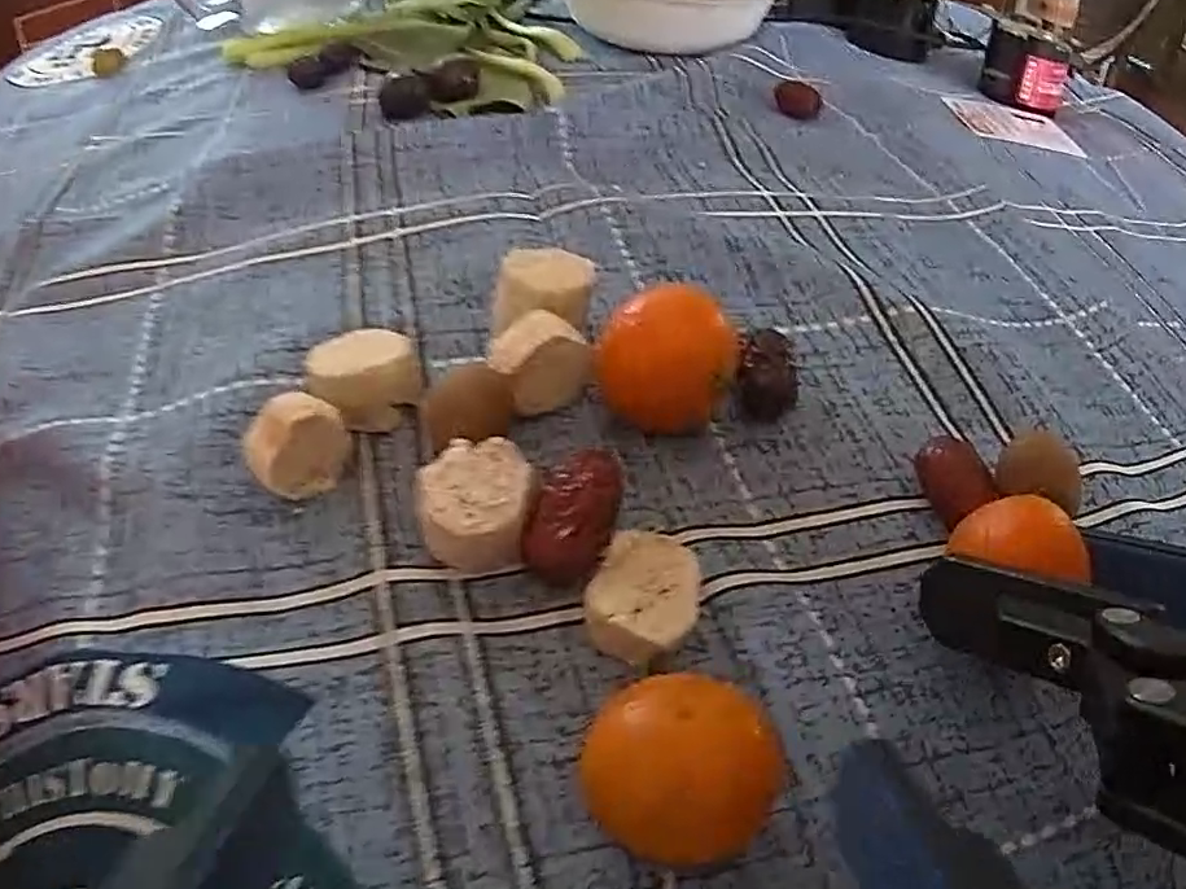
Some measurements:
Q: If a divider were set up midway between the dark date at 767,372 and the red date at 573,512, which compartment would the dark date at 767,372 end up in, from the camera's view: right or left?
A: right
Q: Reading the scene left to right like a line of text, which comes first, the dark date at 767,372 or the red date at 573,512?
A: the red date
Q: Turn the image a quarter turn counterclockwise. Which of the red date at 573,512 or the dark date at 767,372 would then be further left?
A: the dark date
